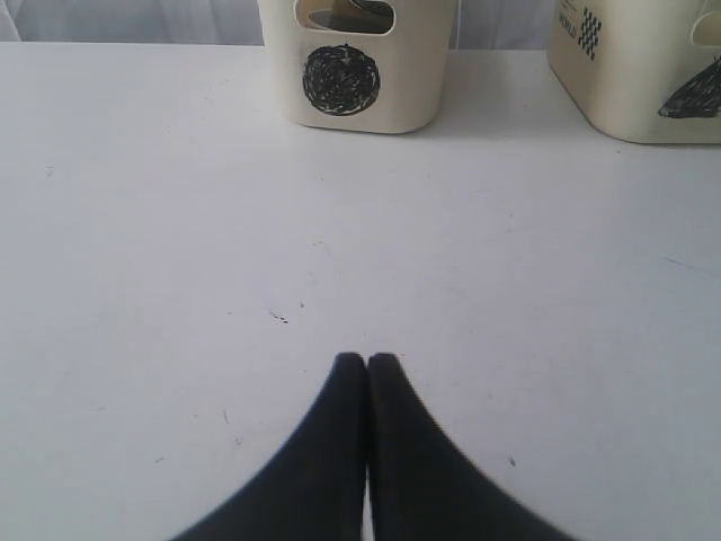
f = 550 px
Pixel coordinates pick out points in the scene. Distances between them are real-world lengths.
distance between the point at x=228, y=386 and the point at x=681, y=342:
25.5 cm
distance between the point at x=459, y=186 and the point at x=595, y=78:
16.8 cm
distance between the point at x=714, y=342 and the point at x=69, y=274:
39.1 cm
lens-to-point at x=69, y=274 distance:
35.4 cm
